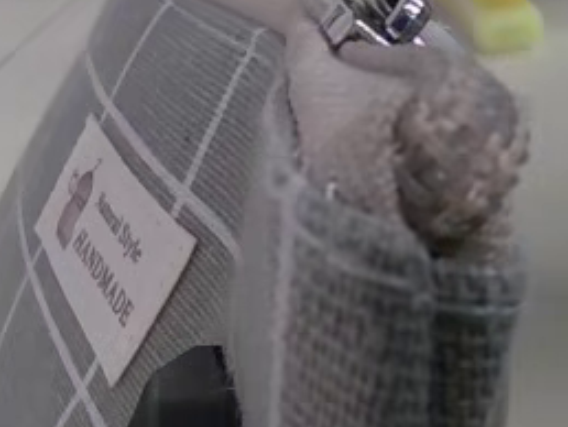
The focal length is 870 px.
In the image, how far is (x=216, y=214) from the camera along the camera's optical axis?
4.50 inches

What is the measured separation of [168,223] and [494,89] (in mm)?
67

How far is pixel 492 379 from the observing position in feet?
0.190

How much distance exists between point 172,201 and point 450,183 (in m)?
0.069

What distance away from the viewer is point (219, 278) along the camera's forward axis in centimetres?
11.1

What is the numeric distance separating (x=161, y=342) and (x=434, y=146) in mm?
66

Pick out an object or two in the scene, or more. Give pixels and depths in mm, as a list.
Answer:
- pouch (111,210): 137 mm

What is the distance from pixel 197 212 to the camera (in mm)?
118

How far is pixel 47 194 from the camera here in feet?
0.531

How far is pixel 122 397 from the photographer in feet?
0.403

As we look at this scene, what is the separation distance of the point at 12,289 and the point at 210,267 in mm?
69

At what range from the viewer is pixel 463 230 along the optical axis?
5.8cm

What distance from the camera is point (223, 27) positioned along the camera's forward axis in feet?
0.426

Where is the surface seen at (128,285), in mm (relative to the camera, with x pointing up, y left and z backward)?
(-11, 23, -127)

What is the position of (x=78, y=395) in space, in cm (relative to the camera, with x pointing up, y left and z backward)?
(-2.9, 3.3, -13.4)
